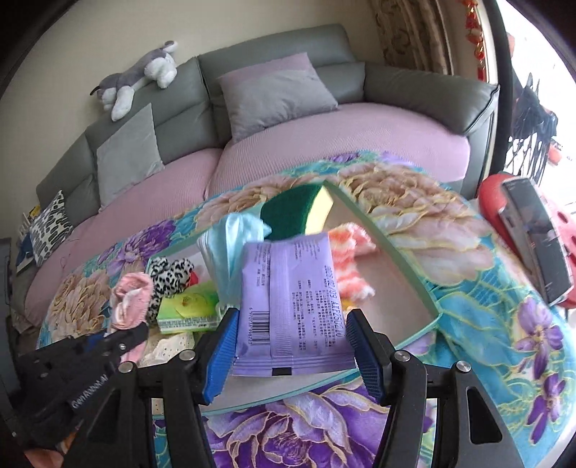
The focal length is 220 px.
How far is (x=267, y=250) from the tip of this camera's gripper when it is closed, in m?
0.044

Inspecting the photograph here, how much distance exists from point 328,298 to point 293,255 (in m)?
0.036

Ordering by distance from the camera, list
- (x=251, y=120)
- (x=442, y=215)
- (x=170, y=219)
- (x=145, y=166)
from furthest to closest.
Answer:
(x=145, y=166) → (x=251, y=120) → (x=170, y=219) → (x=442, y=215)

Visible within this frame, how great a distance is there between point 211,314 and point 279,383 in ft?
0.284

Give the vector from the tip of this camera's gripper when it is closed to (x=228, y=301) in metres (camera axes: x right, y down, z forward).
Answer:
(-0.046, -0.003, 0.021)

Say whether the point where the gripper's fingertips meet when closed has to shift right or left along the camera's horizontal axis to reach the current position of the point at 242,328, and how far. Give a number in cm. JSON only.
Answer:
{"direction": "left", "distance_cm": 2.7}

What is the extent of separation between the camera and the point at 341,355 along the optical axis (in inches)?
3.89

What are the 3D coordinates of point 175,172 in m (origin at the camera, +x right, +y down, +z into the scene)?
(-0.404, -0.285, 0.659)

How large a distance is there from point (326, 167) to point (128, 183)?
0.830m

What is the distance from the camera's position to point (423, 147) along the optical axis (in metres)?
0.461

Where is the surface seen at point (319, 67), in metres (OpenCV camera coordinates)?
(0.132, -0.882, 0.765)

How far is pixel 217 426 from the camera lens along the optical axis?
14.6cm

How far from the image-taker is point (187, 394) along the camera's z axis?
2.10 inches

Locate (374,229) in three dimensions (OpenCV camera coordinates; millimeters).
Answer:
(85, -26, 216)

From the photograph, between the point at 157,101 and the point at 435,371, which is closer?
the point at 435,371

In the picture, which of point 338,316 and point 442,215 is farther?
point 442,215

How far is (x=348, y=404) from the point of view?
14.0 centimetres

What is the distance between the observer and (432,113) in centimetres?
51.6

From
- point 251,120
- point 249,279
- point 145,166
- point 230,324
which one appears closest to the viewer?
point 230,324

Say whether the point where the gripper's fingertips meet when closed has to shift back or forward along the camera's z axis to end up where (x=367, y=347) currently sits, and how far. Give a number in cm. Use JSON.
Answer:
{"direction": "back", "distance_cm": 4.8}

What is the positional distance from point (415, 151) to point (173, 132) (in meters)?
0.958

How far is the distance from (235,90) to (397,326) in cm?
89.5

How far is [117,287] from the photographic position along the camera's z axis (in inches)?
5.55

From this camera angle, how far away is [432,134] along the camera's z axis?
1.537 feet

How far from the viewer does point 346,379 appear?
0.512 ft

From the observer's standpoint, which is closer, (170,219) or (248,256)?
(248,256)

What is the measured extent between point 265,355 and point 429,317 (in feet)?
0.444
